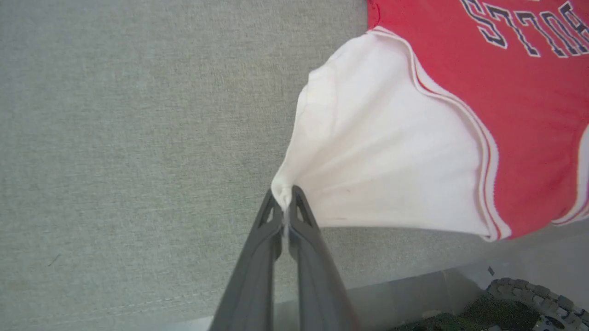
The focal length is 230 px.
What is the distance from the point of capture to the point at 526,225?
0.182m

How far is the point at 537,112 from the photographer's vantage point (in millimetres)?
188

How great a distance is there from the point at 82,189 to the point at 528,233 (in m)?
0.352

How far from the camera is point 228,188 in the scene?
163 millimetres

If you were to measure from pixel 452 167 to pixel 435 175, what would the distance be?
0.017 metres

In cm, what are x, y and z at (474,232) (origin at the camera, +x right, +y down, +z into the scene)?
(14.6, 4.6, 17.9)

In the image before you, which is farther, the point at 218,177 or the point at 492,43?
the point at 492,43

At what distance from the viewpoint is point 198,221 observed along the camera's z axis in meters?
0.160

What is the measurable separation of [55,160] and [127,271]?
0.093m

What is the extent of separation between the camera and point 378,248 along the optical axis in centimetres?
18.0

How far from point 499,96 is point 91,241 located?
13.32 inches

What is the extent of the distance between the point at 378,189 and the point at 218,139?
12.3cm

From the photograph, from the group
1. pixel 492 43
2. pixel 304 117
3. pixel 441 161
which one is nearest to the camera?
pixel 304 117

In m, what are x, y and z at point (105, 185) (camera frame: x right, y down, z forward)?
(-0.131, 0.007, 0.152)

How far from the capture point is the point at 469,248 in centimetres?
19.0

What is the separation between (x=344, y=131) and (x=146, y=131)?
5.56 inches

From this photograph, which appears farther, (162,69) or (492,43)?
(492,43)

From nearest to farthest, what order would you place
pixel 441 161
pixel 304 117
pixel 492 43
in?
1. pixel 304 117
2. pixel 441 161
3. pixel 492 43

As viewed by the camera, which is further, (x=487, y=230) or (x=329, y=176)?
(x=487, y=230)

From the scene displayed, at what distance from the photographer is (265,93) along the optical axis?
0.172 metres

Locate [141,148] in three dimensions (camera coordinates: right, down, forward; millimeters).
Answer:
(-109, -19, 157)

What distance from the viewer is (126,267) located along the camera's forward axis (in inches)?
6.04

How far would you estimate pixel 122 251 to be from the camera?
0.153 m
